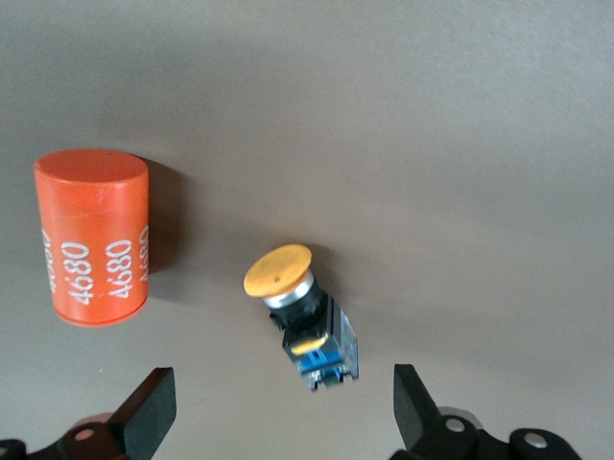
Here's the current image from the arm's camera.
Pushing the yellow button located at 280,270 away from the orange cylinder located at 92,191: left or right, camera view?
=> right
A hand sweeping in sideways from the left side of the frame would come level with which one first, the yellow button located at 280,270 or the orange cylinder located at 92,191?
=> the orange cylinder
